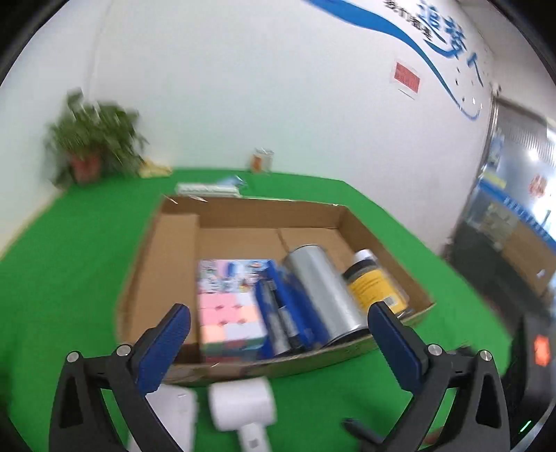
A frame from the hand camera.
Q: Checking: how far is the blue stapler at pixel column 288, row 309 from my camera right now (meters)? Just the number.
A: 0.252
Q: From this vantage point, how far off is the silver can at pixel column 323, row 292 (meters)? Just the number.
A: 0.262
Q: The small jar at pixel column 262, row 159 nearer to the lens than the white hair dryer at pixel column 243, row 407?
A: no
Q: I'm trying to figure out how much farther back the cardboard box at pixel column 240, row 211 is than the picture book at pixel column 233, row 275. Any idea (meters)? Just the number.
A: 0.150
